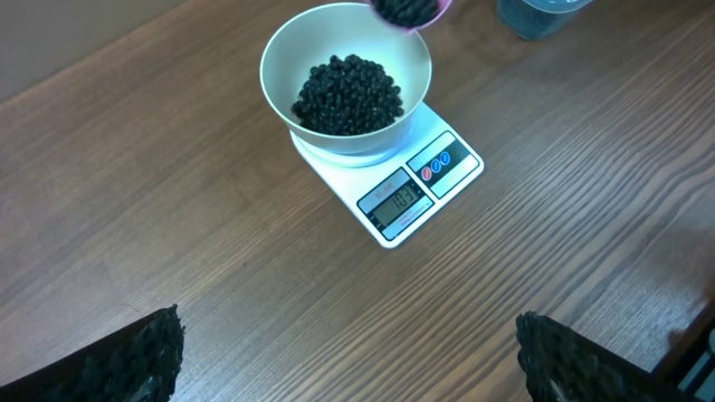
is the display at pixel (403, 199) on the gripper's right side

yep

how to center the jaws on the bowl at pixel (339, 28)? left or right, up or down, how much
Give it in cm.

left by 2.2 centimetres / up by 6.9 centimetres

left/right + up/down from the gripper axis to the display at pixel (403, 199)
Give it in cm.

right by 4.8 centimetres / down by 9.7 centimetres

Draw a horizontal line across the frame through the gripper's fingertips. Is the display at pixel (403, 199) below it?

nope

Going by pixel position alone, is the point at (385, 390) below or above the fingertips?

below

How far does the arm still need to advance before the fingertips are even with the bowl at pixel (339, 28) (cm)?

37.2 centimetres

